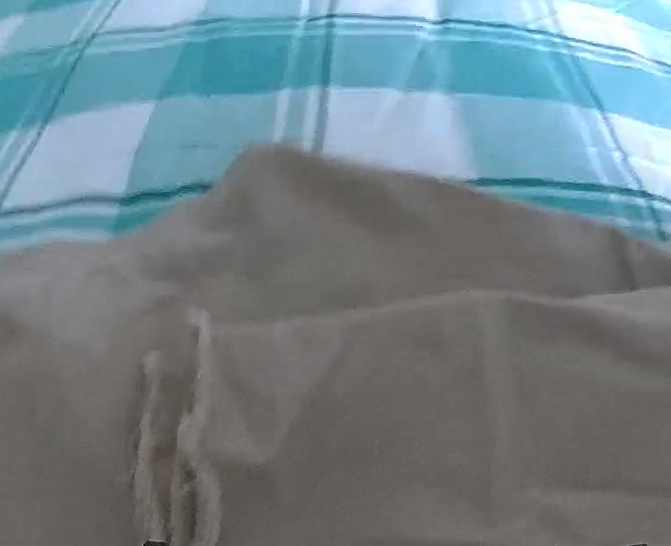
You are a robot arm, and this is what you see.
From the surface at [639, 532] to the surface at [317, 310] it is 13.6 centimeters.
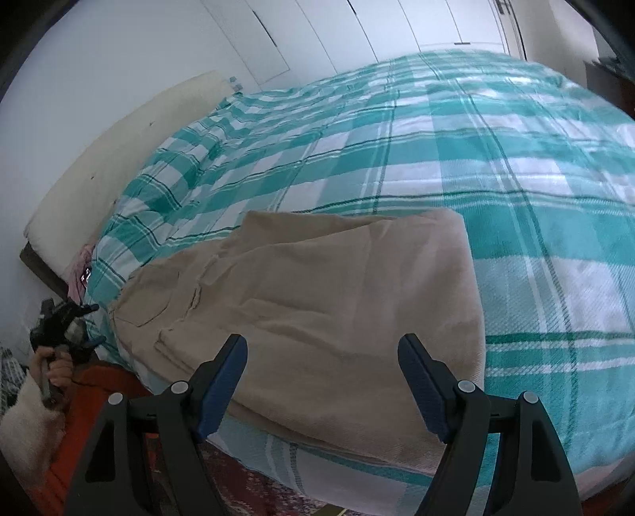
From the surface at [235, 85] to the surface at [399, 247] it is 219.5 centimeters.
